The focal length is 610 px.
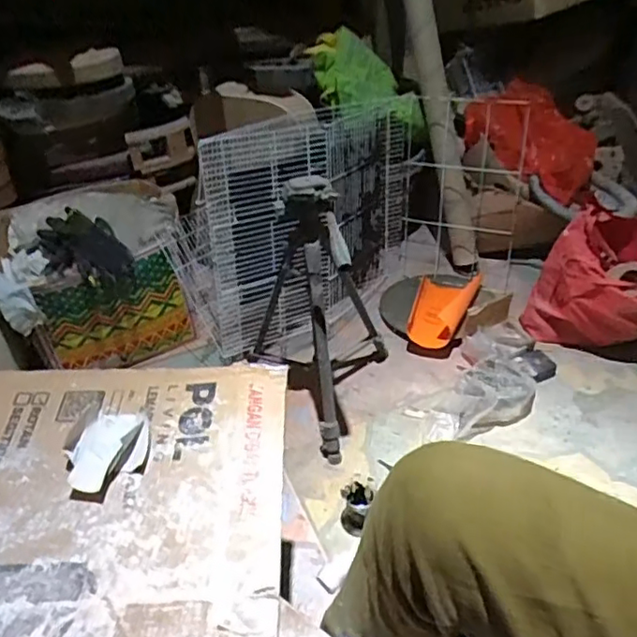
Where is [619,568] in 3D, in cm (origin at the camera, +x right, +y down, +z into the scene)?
(19.1, 15.9, 38.9)

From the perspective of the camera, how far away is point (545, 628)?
1.301ft

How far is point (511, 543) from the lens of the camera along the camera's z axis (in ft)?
1.318

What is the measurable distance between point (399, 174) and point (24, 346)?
944 millimetres

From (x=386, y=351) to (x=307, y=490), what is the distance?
398mm

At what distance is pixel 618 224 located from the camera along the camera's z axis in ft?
4.337

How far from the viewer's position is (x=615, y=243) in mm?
1308

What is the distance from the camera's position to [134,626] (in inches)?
22.95

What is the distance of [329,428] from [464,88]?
1.225 meters

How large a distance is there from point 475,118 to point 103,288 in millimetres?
958

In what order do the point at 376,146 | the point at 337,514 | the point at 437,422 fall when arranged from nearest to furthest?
1. the point at 337,514
2. the point at 437,422
3. the point at 376,146

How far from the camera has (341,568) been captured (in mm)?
1051

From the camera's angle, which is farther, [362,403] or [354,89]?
[354,89]

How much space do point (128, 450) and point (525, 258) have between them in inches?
47.54

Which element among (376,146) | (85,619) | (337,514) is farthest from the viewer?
(376,146)

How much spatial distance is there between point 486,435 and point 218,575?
773 mm

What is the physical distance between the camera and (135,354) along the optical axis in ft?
4.581

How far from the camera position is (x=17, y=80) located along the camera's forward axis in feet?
4.448

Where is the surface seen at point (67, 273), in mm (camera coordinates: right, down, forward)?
(-518, -94, 1266)

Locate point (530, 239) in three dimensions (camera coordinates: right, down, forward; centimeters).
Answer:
(53.9, -20.1, 155.5)

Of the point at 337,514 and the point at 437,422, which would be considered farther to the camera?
the point at 437,422

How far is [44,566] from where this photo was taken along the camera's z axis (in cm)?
62.7

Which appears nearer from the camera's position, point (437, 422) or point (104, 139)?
point (437, 422)
